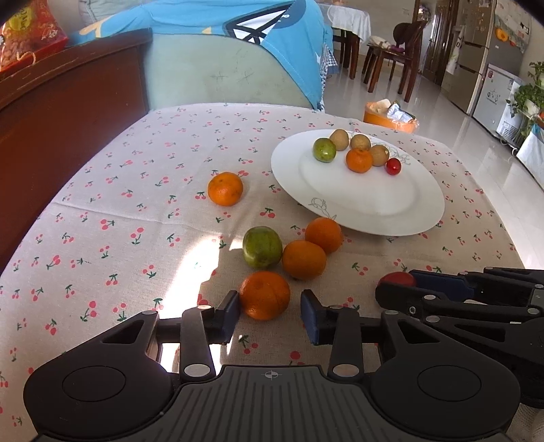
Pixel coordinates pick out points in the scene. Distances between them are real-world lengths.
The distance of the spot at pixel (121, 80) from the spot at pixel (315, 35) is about 323mm.
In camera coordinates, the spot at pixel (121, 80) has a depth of 306mm.
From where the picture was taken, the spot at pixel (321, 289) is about 178mm away.
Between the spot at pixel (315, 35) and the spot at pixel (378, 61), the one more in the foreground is the spot at pixel (315, 35).
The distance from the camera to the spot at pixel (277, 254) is 177mm.
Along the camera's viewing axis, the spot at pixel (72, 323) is 139mm out.
